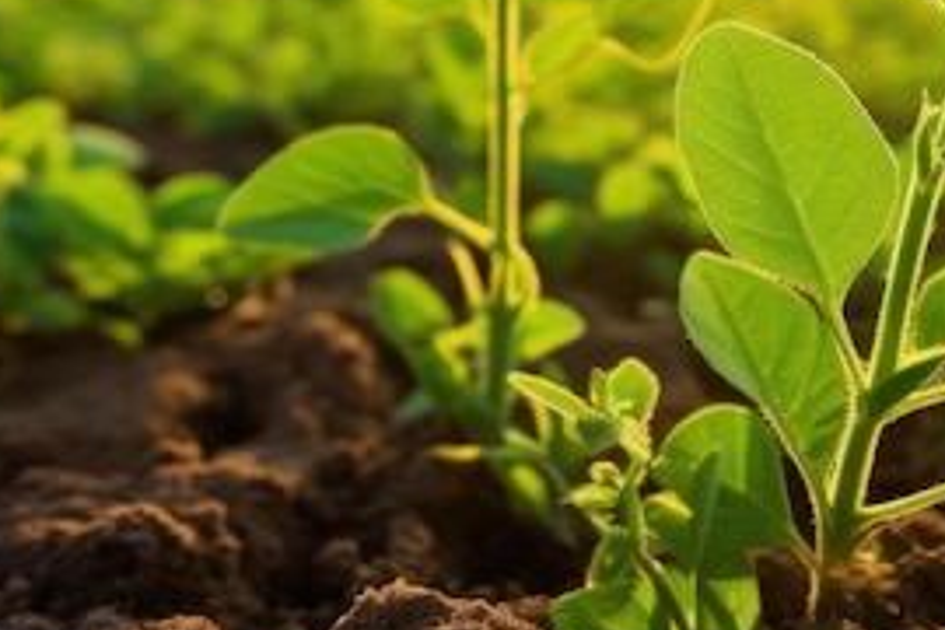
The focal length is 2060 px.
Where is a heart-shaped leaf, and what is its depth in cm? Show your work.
Position in the image: (782, 159)
Edges: (712, 29), (852, 278)
Span in the image = sqrt((852 - 712)^2 + (278 - 29)^2) = 286 px
Actual span: about 4.1 cm
Distance = focal length * actual span / span in the image = 2060 * 4.1 / 286 = 29.5 cm
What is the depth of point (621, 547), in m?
0.29
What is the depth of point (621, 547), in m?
0.29
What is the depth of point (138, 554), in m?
0.35
